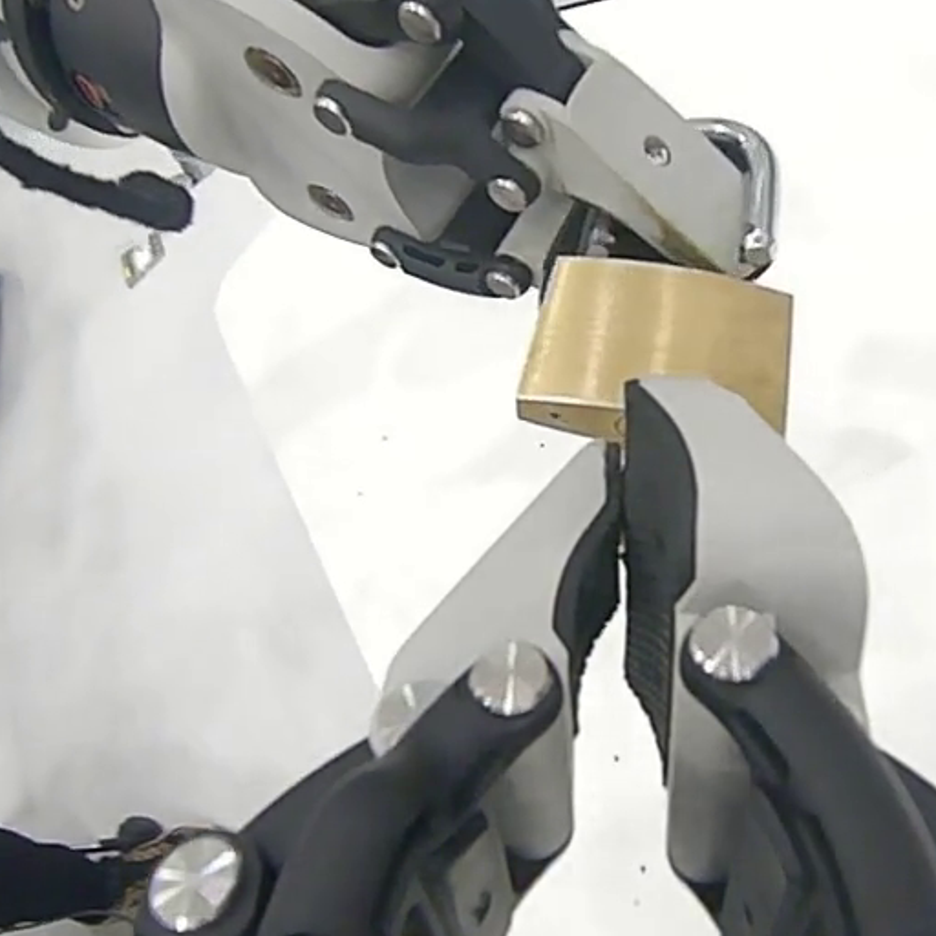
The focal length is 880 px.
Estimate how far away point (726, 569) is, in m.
0.086
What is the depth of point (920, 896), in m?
0.063
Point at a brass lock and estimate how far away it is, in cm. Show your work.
Pixel: (616, 320)
Edge pixels: (533, 340), (789, 368)
Size in pixels = sqrt((789 - 533)^2 + (368 - 340)^2) = 258 px
Real size: about 4.6 cm
Depth = focal length * real size / size in pixels = 880 * 4.6 / 258 = 15.7 cm
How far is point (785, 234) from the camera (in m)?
0.370
